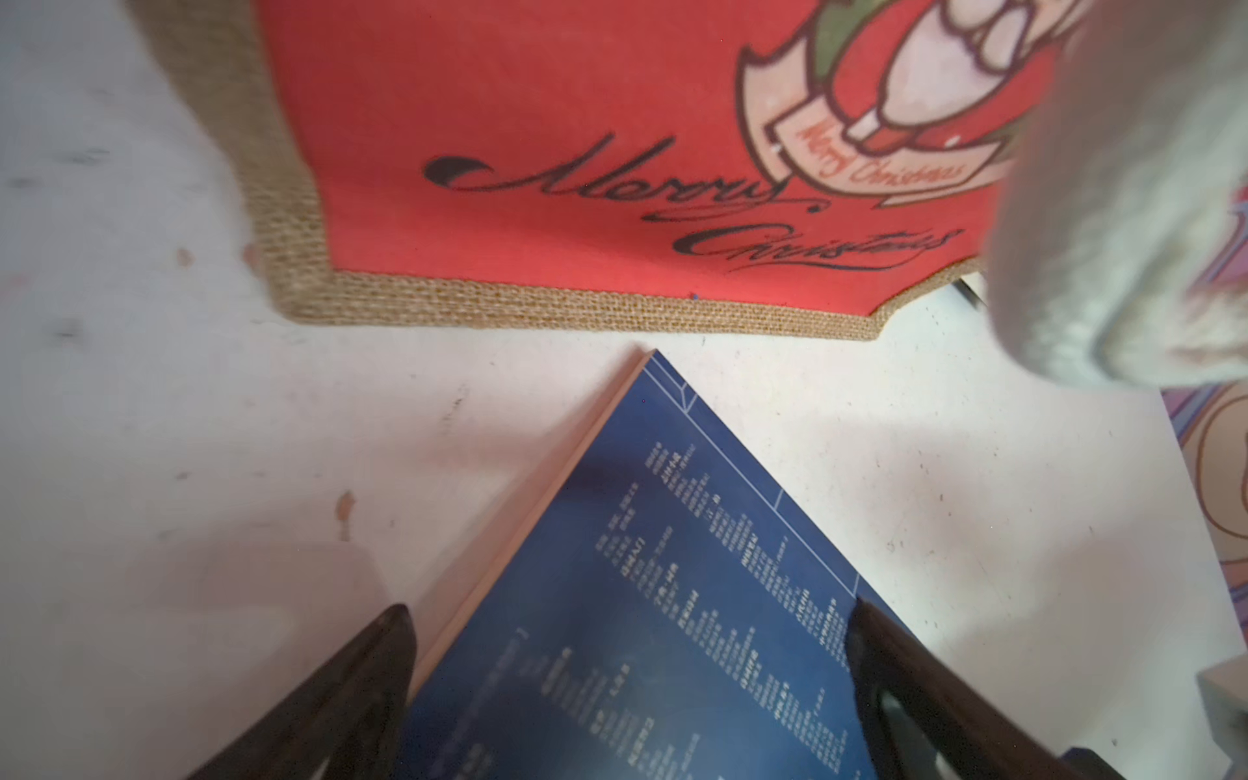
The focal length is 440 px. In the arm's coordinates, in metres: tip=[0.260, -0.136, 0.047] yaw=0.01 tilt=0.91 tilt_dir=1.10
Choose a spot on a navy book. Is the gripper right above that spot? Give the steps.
Navy book: at (643, 645)
Where the gripper would land: (576, 612)
Gap right in the image ≈ 0.022 m
Gap up in the image ≈ -0.010 m
Image right, in the arm's axes = (cos(yaw), sin(yaw)) = (cos(0.01), sin(0.01)) = (1.000, 0.010)
Image up, in the arm's axes = (-sin(yaw), cos(yaw)) = (-0.010, 1.000)
Move = gap right · image right + gap up · image up = 0.022 · (1.000, 0.010) + (-0.010) · (-0.010, 1.000) = (0.022, -0.010) m
New position = tip + move = (0.260, -0.136) + (0.022, -0.010) = (0.282, -0.146) m
Length of the move = √(0.022² + (-0.010)²) = 0.024 m
Lined up (within 0.02 m)? 0.024 ≥ 0.02, so no
